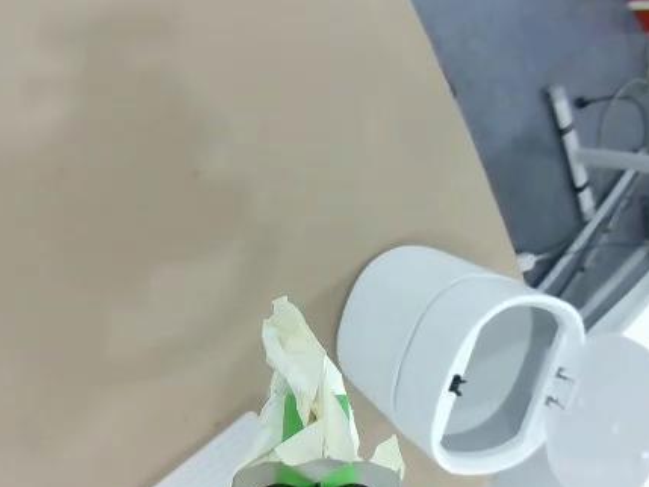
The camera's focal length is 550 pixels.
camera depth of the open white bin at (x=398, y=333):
361 mm
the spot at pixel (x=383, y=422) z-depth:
484 mm
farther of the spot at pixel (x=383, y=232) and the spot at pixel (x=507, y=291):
The spot at pixel (x=383, y=232)
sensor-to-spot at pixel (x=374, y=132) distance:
410 mm
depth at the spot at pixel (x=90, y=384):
358 mm
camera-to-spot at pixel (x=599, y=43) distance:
1702 mm
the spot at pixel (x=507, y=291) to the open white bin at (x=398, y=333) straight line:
78 mm
